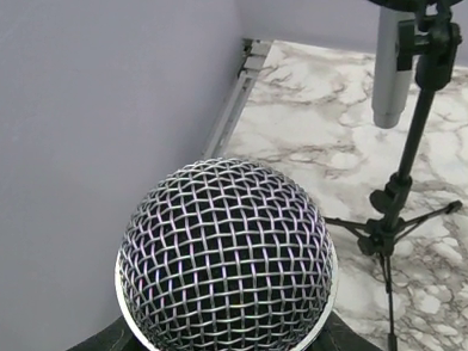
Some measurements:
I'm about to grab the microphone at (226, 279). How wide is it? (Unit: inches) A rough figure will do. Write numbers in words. two inches
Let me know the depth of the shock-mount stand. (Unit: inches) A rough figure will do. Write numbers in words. ten inches
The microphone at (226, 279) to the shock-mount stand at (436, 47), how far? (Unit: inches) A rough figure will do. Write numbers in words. nine inches
